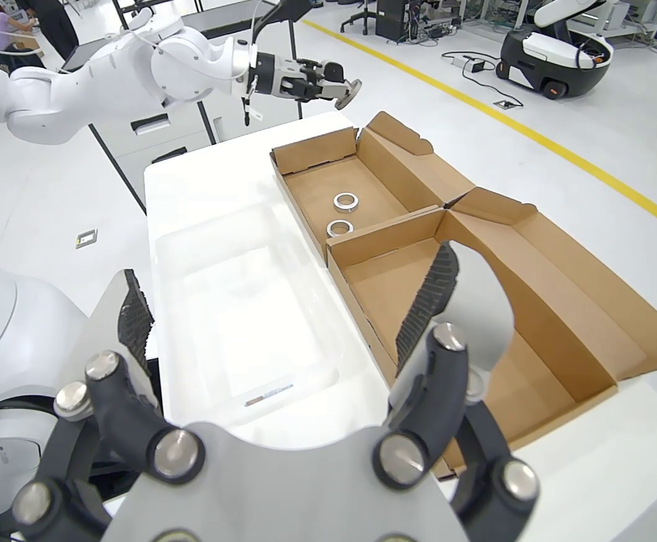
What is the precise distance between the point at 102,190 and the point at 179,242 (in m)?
1.758

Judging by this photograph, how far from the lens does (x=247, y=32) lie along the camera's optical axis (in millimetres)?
863

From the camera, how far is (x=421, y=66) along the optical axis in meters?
2.649

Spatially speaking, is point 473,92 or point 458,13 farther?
point 458,13

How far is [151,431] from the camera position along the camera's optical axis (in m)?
0.059

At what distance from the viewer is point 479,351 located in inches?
3.30

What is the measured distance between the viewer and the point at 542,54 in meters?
2.078

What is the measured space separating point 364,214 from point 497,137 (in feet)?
5.954

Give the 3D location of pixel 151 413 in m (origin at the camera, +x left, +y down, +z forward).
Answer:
(0.039, 0.031, 0.063)

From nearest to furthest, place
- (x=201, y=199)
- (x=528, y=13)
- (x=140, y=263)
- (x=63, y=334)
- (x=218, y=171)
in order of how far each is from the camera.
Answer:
(x=63, y=334) < (x=201, y=199) < (x=218, y=171) < (x=140, y=263) < (x=528, y=13)

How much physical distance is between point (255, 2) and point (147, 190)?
875mm

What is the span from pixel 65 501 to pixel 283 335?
1.329ft

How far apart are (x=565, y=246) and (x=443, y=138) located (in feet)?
5.370

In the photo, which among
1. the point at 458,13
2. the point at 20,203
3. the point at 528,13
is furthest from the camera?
the point at 458,13

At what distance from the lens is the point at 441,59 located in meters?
2.698

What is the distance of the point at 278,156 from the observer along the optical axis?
65.9cm

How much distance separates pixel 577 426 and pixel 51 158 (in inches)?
128.85

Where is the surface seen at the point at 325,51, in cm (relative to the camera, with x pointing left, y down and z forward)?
(4.0, -236.4, 304.9)

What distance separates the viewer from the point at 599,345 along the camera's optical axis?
37.8cm

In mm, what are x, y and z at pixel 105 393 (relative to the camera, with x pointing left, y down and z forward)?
(52, 29, 65)

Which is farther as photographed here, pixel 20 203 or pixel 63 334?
pixel 20 203

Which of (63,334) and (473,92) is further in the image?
(473,92)

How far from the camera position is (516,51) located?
221.4 centimetres
